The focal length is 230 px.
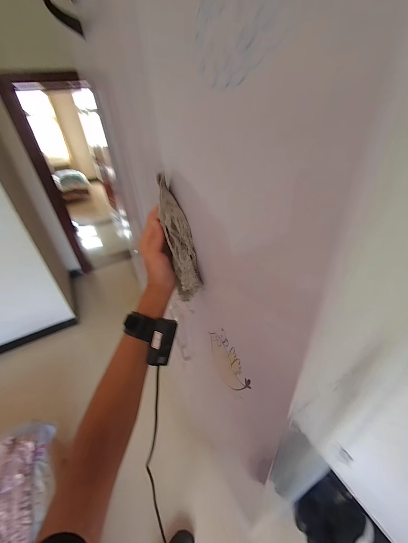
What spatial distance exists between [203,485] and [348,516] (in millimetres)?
700

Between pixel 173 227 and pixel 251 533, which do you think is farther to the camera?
pixel 251 533

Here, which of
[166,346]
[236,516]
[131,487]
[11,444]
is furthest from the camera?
[236,516]

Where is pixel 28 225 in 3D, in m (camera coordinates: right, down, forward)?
(-1.627, -0.431, 2.147)

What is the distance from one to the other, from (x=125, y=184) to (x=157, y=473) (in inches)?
79.83

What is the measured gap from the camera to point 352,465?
3.471 feet

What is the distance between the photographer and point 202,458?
4.129 feet

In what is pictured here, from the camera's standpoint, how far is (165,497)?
1.200 metres

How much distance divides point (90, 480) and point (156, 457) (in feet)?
3.907

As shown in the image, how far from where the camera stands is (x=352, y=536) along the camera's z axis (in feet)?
3.462

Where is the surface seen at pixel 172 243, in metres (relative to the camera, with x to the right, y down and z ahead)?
(-0.050, -0.044, 0.362)

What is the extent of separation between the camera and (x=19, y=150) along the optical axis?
6.642ft

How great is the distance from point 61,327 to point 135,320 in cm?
236.1

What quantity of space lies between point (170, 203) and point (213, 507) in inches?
61.08

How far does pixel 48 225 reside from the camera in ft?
7.782

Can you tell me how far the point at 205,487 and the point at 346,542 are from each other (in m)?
0.670

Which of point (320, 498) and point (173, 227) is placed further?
point (320, 498)

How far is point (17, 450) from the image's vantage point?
100.1 cm

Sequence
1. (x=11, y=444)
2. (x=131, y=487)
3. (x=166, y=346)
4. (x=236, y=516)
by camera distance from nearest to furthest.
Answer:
(x=166, y=346) < (x=131, y=487) < (x=11, y=444) < (x=236, y=516)

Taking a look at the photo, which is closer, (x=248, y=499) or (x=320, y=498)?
(x=248, y=499)

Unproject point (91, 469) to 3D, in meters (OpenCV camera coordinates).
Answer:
(-0.143, 0.250, 0.293)

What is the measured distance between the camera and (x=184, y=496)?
1208mm

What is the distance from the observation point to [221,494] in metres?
1.196
